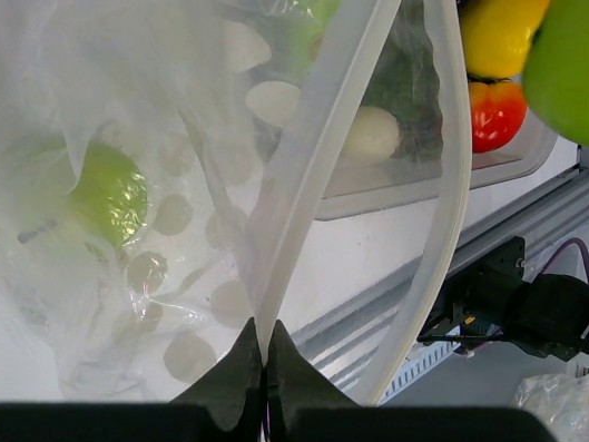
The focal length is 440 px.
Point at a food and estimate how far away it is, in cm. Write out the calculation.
Position in the image: (498, 102)
Endpoints: (496, 83), (501, 146)
Apparent size = √((501 - 496)² + (146 - 83)²) = 63 px
Physical size ≈ 5.6 cm
Depth = focal length × physical size / apparent size = 440 × 5.6 / 63 = 39.1 cm
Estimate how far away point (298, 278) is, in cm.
41.8
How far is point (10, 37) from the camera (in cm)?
25.3
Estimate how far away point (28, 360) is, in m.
0.314
